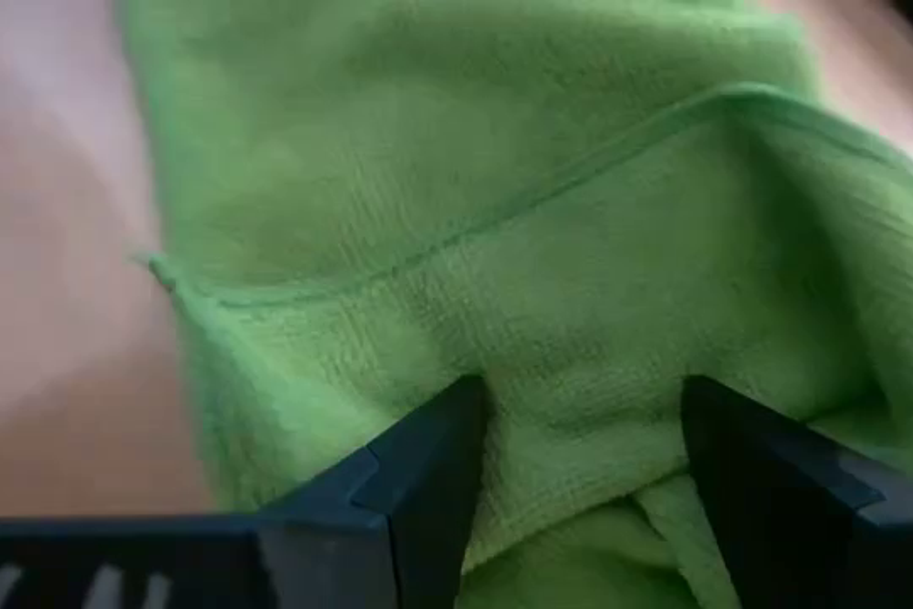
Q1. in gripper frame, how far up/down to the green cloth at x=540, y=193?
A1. 3.7 cm up.

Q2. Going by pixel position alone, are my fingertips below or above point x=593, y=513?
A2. Above.

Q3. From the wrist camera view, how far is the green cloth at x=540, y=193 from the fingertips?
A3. 4.4 cm.

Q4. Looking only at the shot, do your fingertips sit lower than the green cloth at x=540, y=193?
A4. Yes.

